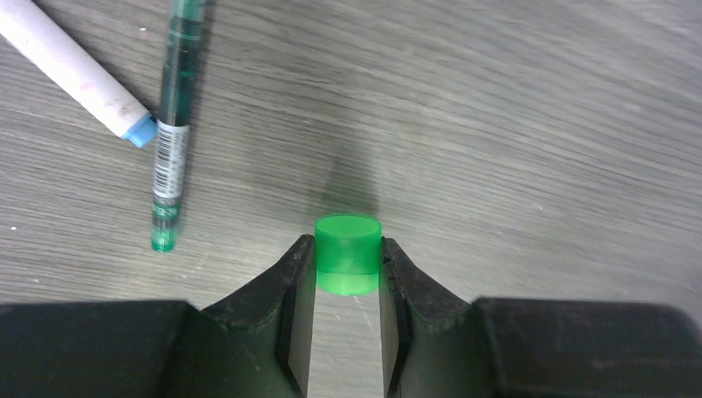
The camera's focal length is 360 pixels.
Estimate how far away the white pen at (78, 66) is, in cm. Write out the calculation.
Actual size ≈ 1.3 cm
Endpoints: (60, 87), (90, 54)
Size in the image = √((90 - 60)² + (87 - 54)²) = 45 px
Distance from the camera = focal length · actual size / size in the image = 360 · 1.3 / 45 = 10.4 cm
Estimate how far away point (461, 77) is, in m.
0.128
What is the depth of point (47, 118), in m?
0.122
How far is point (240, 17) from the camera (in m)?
0.110
